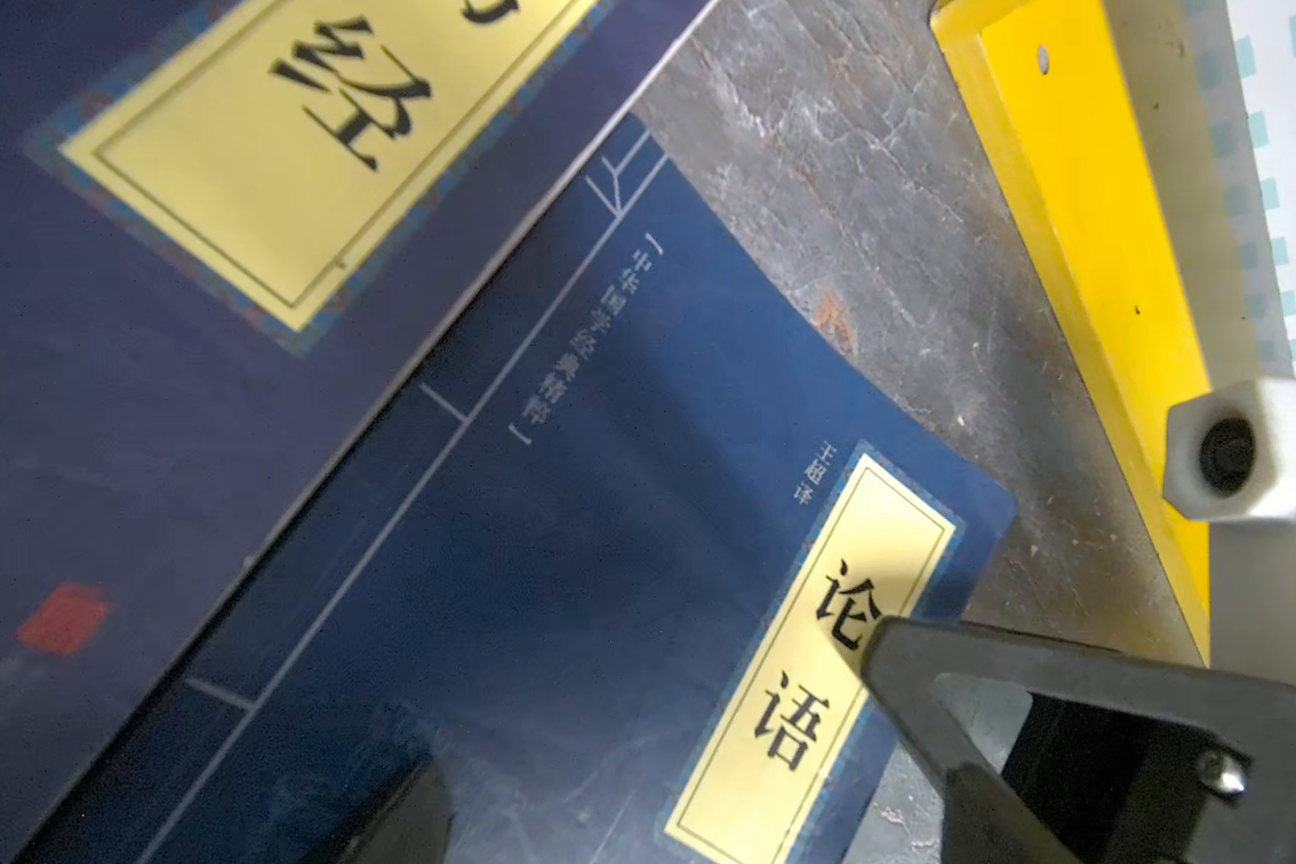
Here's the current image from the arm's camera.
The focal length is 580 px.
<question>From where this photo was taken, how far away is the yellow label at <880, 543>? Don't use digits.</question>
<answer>five inches</answer>
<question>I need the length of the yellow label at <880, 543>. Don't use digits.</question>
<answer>three inches</answer>
